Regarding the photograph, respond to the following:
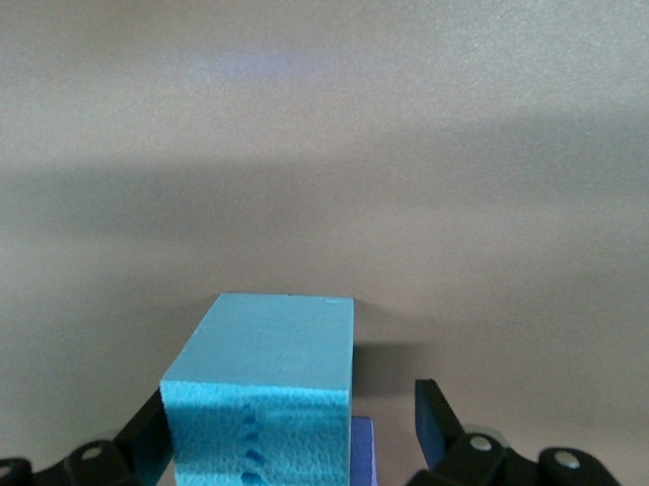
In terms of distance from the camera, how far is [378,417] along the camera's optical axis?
0.193 m

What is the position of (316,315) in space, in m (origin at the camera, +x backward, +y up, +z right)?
(-0.158, -0.028, -0.004)

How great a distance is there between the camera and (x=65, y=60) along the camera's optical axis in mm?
151

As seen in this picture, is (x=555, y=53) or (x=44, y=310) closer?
(x=555, y=53)

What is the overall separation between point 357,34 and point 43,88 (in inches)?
4.96

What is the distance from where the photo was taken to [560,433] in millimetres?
188

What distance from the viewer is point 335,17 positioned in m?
0.140

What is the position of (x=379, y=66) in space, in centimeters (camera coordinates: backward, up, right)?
(-14.4, 6.6, 1.9)

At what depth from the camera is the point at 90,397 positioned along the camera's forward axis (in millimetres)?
204

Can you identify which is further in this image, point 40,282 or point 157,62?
point 40,282

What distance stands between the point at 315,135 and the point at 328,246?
4.6 centimetres

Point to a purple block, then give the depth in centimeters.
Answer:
[361,452], 17.1 centimeters

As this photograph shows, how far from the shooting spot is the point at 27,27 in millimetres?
149

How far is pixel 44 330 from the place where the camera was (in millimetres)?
192

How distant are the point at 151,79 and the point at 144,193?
1.82 inches

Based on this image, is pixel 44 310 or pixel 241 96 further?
pixel 44 310

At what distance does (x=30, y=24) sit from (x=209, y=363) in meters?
0.145

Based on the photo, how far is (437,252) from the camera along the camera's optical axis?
16.4 centimetres

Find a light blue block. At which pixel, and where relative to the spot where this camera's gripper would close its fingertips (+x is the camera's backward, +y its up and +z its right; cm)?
(265, 391), offset (4.7, 1.6, -0.8)
